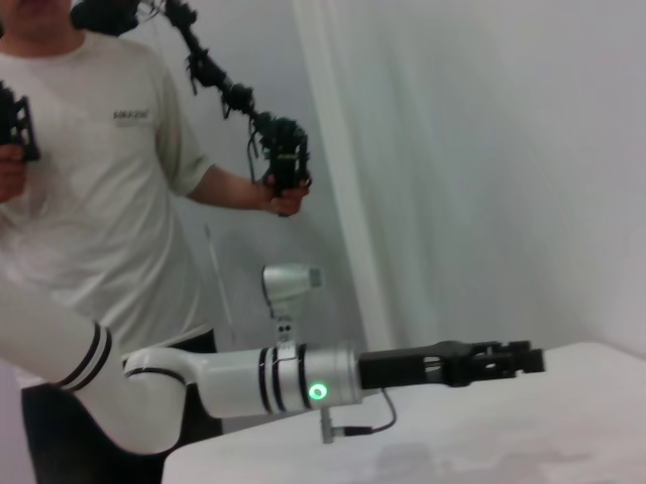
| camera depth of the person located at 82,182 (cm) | 109 |
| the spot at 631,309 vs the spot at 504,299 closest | spot at 631,309 |
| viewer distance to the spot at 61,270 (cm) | 108 |
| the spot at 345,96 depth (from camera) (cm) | 179 |
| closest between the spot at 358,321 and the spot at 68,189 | spot at 68,189 |
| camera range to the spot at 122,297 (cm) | 112 |
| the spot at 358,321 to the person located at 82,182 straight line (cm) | 113 |
